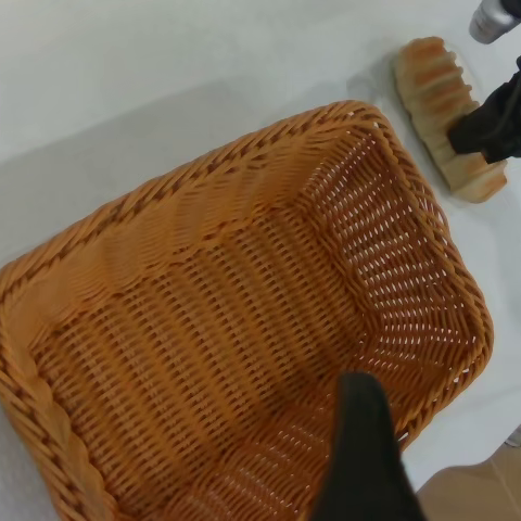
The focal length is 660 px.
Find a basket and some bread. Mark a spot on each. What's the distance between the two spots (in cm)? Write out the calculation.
Basket: pixel (220, 175), depth ~ 38.9 cm
Bread: pixel (432, 81), depth ~ 56.4 cm
Offset across the image ~ 19.9 cm
Depth offset = 56.4 - 38.9 = 17.5 cm
Straight-line distance = sqrt(offset across the image**2 + depth offset**2) = sqrt(19.9**2 + 17.5**2) = 26.5 cm
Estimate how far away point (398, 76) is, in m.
0.583
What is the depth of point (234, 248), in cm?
46.4
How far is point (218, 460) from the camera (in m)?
0.097
